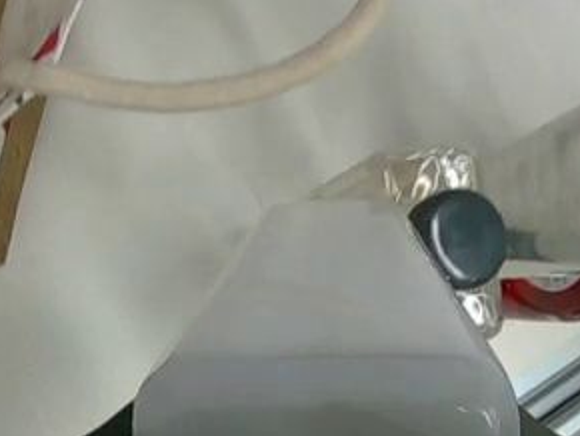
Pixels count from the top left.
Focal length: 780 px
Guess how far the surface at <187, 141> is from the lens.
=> 0.429 m.
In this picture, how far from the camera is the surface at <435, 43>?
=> 0.482 m.
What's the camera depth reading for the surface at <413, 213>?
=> 0.266 m.
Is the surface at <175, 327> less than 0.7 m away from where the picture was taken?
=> Yes.
